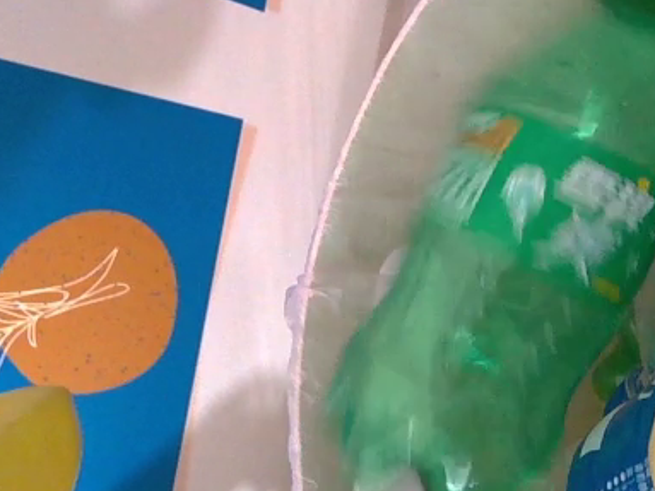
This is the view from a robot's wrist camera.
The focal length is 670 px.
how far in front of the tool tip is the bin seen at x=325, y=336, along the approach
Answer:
10 centimeters
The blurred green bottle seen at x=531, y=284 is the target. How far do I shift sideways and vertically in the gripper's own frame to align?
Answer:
right 5 centimeters / down 4 centimeters
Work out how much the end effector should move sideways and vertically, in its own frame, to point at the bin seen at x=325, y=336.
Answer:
left 1 centimeter / down 7 centimeters
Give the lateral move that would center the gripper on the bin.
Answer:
left 1 centimeter
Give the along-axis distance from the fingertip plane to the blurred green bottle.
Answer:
8 centimeters
